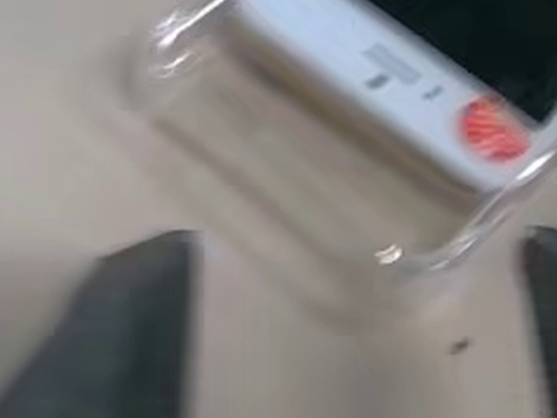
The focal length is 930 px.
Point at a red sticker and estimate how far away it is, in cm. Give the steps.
Location: (485, 127)
Edge pixels: (468, 106), (515, 158)
Size in the image = sqrt((515 - 468)^2 + (158 - 106)^2) = 70 px
True size ≈ 1.1 cm
Distance from the camera = focal length * true size / size in the image = 930 * 1.1 / 70 = 14.6 cm
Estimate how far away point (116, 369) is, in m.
0.070
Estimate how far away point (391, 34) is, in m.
0.149
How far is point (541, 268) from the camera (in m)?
0.119
